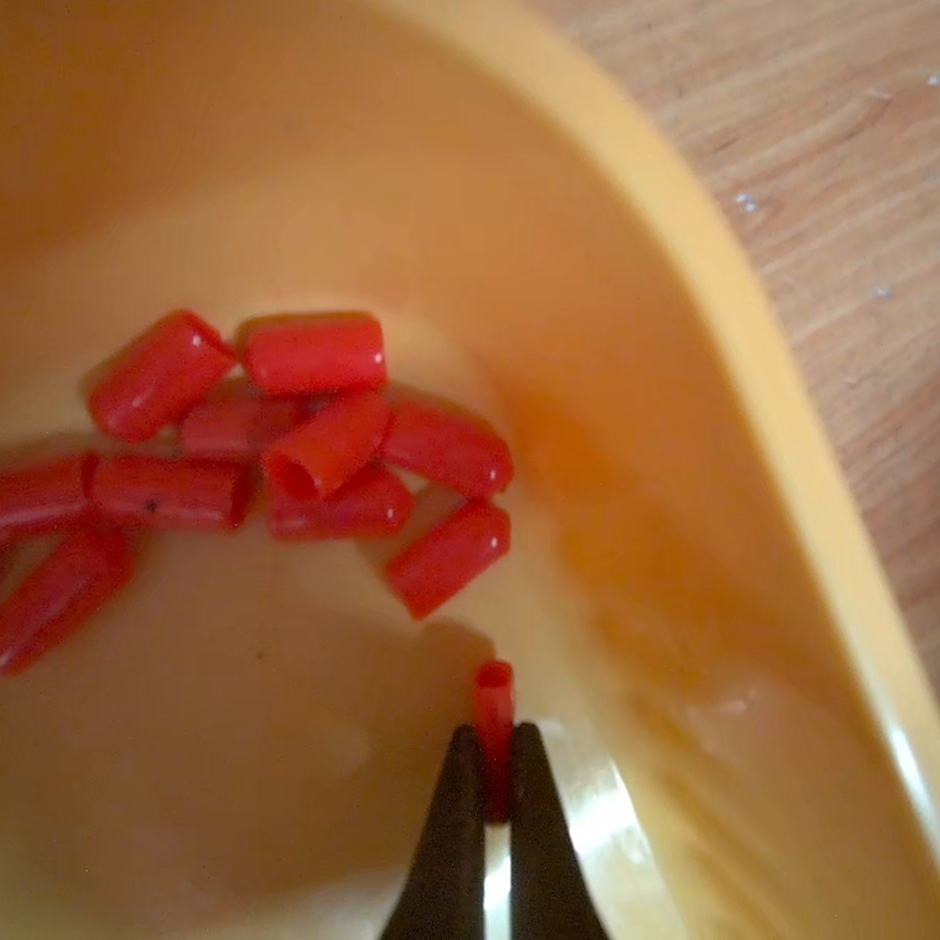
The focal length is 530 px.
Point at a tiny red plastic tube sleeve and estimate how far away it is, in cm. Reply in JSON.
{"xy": [179, 360], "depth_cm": 8.5}
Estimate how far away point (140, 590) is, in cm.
9.2
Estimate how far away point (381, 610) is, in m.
0.098
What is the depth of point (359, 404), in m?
0.090
